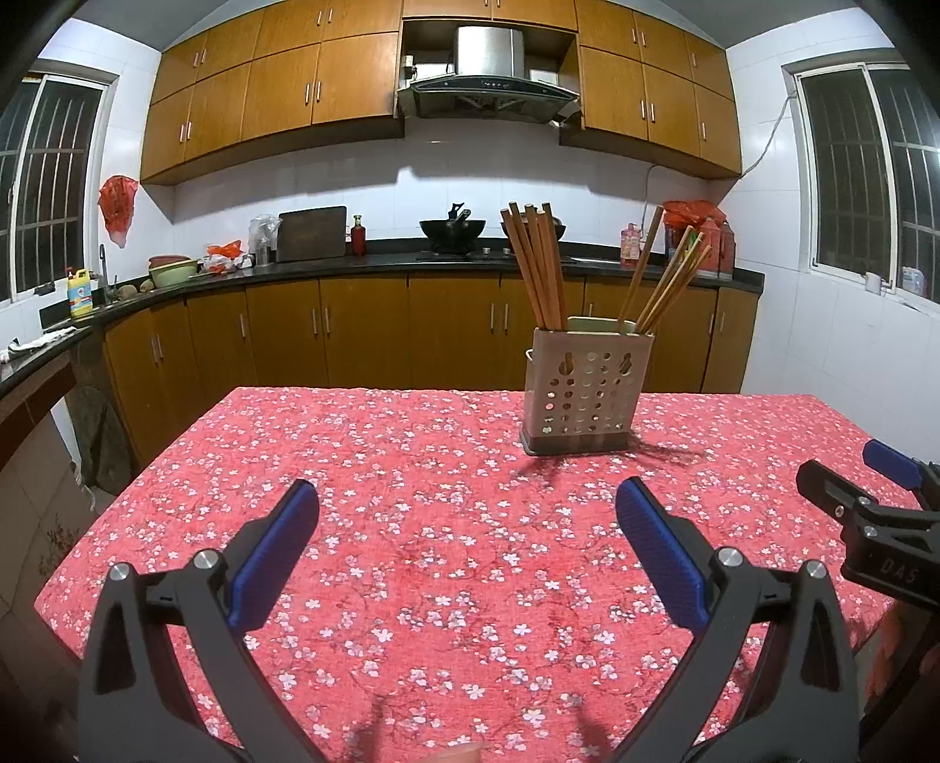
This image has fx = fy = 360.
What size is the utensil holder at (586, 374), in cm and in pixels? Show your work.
Real size ≈ 15.6 cm
Edges: (582, 452), (591, 318)
Size in pixels = sqrt((591 - 582)^2 + (452 - 318)^2) = 134 px
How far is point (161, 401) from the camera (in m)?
1.15
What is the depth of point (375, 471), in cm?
35.5
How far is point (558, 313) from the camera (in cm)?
32.3
